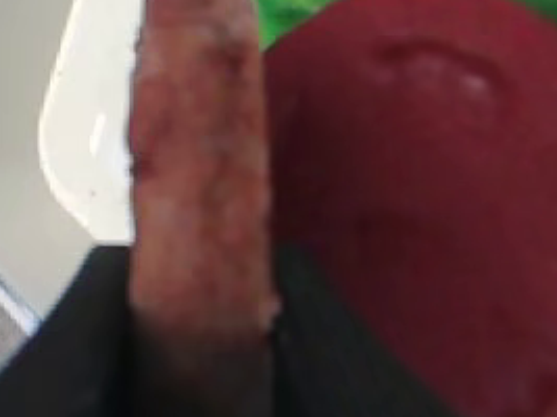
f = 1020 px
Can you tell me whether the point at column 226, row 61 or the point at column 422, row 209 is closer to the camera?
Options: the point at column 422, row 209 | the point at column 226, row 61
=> the point at column 226, row 61
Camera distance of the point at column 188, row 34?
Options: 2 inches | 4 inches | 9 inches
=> 4 inches
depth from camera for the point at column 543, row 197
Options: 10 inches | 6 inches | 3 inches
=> 6 inches
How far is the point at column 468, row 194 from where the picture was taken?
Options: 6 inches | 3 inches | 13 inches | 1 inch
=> 6 inches
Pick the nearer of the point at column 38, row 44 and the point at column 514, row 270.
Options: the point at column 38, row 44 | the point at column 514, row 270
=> the point at column 514, row 270
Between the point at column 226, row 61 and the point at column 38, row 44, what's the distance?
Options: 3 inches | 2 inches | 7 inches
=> 7 inches
